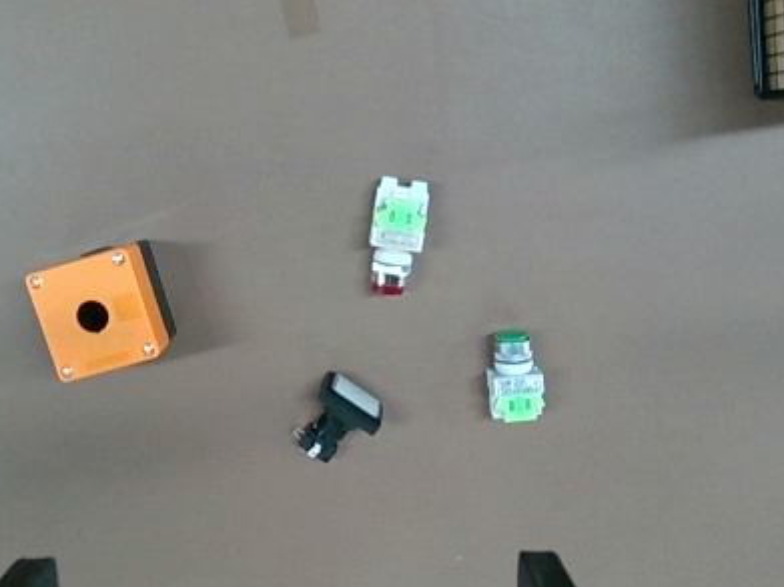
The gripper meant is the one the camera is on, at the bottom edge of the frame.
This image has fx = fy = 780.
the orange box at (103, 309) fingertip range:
394 millimetres
